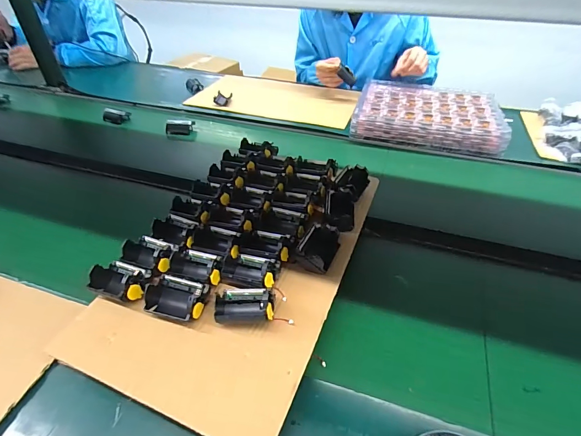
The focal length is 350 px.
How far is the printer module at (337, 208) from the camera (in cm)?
58.4
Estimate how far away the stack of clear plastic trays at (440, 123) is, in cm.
98.0
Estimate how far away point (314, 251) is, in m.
0.502
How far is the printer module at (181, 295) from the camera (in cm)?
45.3
